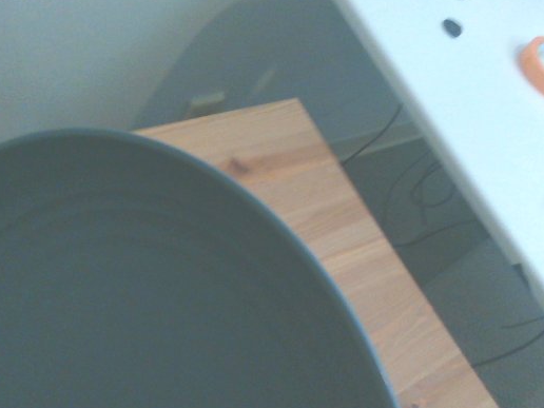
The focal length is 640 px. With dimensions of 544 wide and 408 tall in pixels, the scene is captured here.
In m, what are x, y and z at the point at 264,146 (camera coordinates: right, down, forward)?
(-0.008, -0.058, 0.643)

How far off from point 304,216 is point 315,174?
5.9cm

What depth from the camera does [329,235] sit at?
2.013ft

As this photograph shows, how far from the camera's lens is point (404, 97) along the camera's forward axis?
2.581ft

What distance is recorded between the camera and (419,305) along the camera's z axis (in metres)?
0.612

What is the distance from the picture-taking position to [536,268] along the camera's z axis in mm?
704

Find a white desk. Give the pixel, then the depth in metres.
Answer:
(498, 127), 0.815 metres

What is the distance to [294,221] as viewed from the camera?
604 mm

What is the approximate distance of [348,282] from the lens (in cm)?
59.2

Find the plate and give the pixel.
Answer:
[127, 336]

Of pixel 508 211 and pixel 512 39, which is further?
pixel 512 39

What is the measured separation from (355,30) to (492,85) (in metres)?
0.200

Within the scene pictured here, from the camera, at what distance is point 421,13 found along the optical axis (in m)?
0.881

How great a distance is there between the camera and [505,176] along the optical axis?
767 millimetres

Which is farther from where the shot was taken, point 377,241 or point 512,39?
point 512,39

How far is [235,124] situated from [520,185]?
0.361m

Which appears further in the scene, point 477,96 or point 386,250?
point 477,96

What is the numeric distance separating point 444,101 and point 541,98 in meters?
0.187

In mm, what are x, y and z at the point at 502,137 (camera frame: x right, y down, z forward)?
(288, -83, 807)
